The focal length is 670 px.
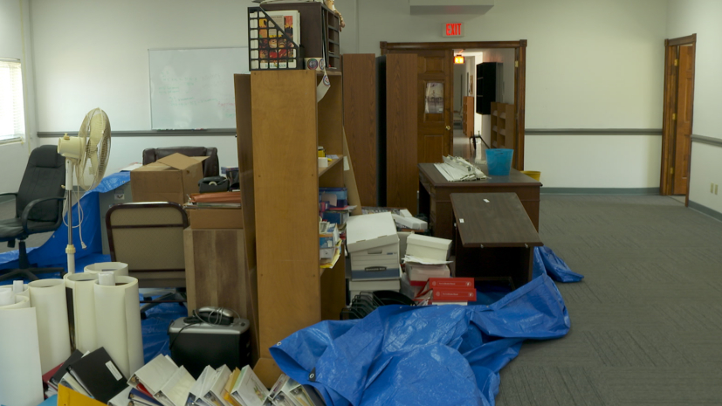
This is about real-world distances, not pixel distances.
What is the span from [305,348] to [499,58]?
828 centimetres

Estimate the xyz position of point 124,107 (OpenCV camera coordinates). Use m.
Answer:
(-3.19, -1.28, 8.98)

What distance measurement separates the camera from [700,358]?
11.7 ft

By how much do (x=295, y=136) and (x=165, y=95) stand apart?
6397 mm

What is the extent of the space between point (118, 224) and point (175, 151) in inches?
121

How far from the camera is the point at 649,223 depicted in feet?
22.8

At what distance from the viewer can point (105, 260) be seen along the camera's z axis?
219 inches

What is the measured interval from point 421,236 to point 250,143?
1611 millimetres

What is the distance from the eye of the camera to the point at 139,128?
8997 mm

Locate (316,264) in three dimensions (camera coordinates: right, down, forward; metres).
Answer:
(-0.21, 0.29, 3.10)

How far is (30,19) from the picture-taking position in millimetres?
8989

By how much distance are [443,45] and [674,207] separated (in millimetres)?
3356

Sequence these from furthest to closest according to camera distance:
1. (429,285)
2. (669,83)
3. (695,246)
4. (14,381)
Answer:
1. (669,83)
2. (695,246)
3. (429,285)
4. (14,381)

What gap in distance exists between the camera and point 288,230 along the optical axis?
3.07 meters

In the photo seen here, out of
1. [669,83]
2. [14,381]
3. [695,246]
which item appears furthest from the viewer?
[669,83]

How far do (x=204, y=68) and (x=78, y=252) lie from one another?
12.8 ft

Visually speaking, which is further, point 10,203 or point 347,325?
point 10,203

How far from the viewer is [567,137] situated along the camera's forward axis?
28.9ft

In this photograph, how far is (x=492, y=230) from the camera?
4.26m

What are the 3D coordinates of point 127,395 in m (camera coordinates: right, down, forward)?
(-1.03, 0.85, 2.93)

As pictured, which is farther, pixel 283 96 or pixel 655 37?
pixel 655 37

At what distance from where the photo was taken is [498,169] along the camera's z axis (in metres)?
5.42
